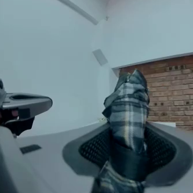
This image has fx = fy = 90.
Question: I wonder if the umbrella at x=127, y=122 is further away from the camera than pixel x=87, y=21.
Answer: nope

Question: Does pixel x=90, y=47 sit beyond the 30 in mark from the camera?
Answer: yep

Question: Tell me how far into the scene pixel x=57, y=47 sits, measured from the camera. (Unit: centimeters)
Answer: It's about 83 cm away.

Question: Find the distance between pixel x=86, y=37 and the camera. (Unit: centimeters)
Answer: It's 106 cm away.

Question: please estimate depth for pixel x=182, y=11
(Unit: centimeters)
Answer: The camera is 36 cm from pixel x=182, y=11.

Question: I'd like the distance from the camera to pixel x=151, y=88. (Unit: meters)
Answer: Somewhere near 0.92 m.

